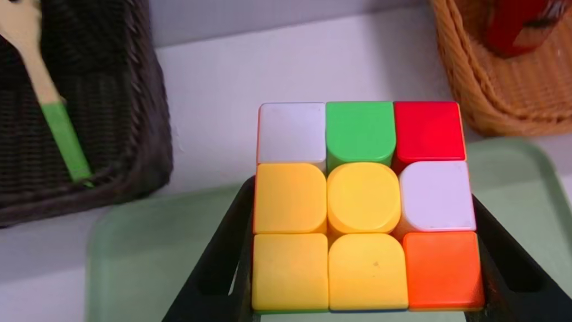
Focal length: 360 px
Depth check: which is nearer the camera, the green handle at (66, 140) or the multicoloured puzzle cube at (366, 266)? multicoloured puzzle cube
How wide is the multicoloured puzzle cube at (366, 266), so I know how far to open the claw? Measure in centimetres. 6
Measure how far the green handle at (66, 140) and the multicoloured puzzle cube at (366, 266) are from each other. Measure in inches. 11
